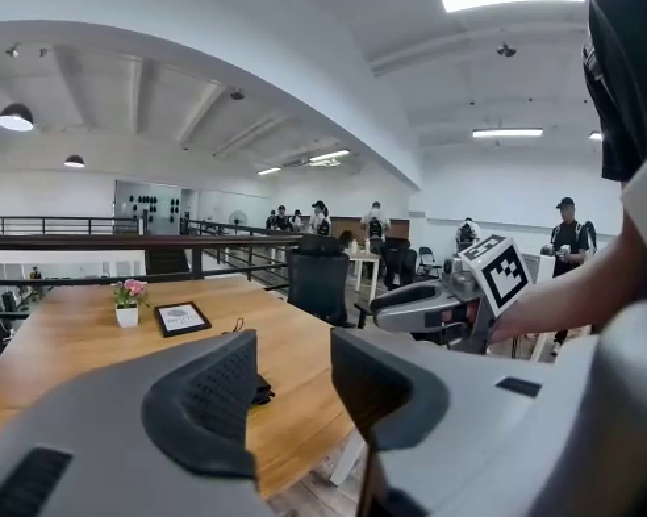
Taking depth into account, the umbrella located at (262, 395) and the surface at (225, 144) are 6.1 m apart.
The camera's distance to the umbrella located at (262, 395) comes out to 0.3 m.
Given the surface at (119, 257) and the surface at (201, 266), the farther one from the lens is the surface at (119, 257).
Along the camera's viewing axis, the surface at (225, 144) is 4.6 m out.
